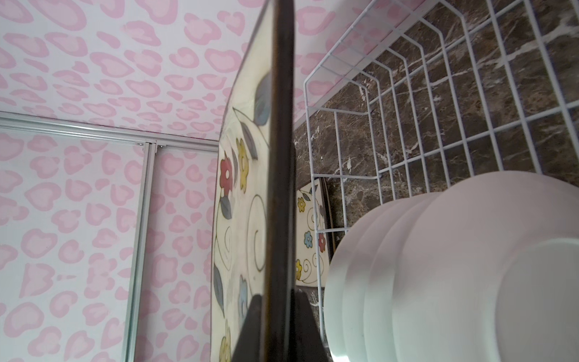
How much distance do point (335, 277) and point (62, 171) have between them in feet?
2.68

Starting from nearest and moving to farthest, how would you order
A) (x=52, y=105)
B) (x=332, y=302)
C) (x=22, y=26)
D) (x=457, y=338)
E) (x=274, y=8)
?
(x=274, y=8) → (x=457, y=338) → (x=332, y=302) → (x=22, y=26) → (x=52, y=105)

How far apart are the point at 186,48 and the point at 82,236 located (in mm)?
573

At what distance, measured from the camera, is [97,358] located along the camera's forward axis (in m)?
0.61

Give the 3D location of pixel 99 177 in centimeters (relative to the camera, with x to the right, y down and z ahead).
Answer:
(-56.4, -1.0, 68.4)

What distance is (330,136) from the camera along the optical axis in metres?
0.54

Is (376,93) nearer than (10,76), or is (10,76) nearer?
(376,93)

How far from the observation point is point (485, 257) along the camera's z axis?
0.15 m

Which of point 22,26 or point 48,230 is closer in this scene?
point 22,26

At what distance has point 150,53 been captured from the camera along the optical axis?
448mm

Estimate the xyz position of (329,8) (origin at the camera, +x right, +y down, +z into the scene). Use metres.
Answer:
(0.062, -0.258, 0.379)

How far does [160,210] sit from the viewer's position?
746mm

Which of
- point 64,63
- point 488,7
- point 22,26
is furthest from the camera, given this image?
point 64,63

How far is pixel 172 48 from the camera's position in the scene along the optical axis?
44.0 cm

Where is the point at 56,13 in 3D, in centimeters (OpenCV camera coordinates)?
(-38.2, -25.7, 36.1)

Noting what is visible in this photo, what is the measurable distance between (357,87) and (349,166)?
0.471 ft

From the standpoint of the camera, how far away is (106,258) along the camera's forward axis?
65.9 cm

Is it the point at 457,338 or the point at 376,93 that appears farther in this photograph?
the point at 376,93

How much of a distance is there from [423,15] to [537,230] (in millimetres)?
334

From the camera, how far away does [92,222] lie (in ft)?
2.16

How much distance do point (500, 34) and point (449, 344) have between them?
0.30 metres

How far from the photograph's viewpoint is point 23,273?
578mm

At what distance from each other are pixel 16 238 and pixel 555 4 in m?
1.05
